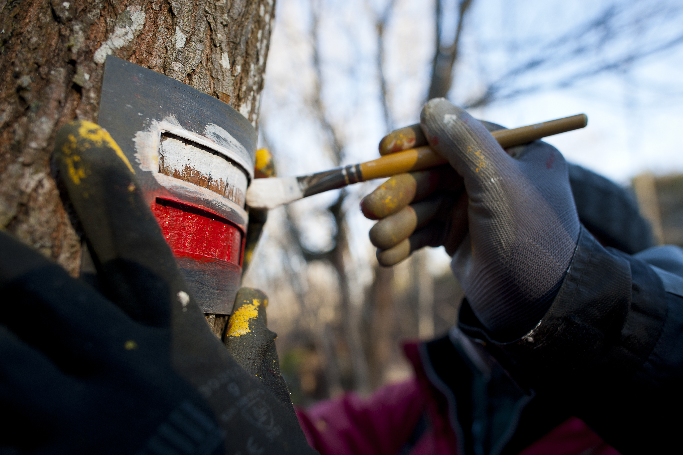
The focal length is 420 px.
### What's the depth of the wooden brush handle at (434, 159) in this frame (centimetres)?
about 25.2 centimeters

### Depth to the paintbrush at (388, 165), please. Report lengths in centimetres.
about 24.9 centimeters

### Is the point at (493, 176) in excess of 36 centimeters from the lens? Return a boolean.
false

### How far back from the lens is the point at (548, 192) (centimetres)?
about 23.0 centimeters

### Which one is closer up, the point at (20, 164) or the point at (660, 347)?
the point at (20, 164)

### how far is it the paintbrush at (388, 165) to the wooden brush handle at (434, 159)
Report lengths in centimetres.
about 2.8 centimeters

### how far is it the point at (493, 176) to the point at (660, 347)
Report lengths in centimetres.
about 11.6 centimeters

